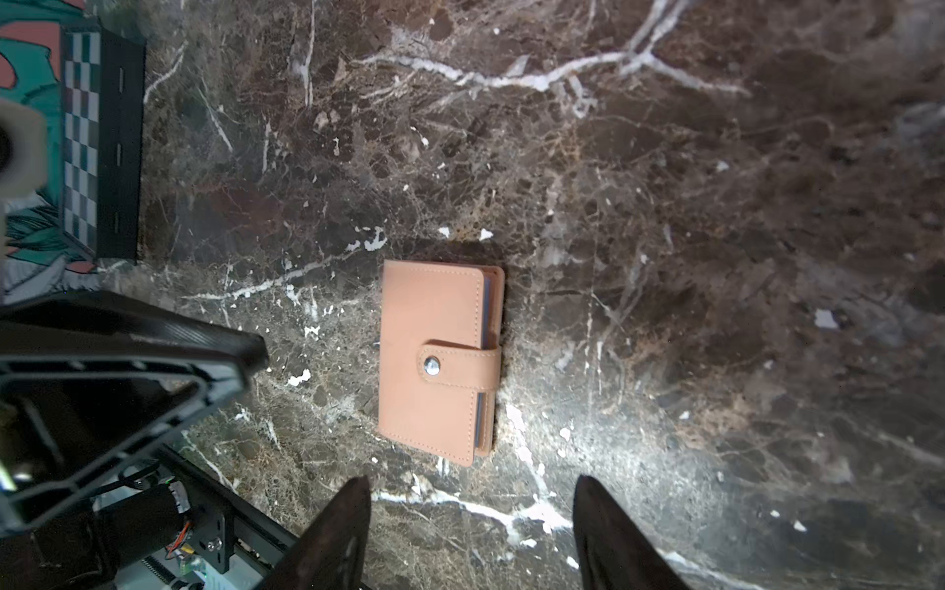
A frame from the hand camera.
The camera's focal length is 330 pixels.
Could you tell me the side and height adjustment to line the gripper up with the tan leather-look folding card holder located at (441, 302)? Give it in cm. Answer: Left by 1.6 cm, up by 0.6 cm.
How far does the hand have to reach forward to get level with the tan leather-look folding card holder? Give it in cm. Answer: 10.3 cm.
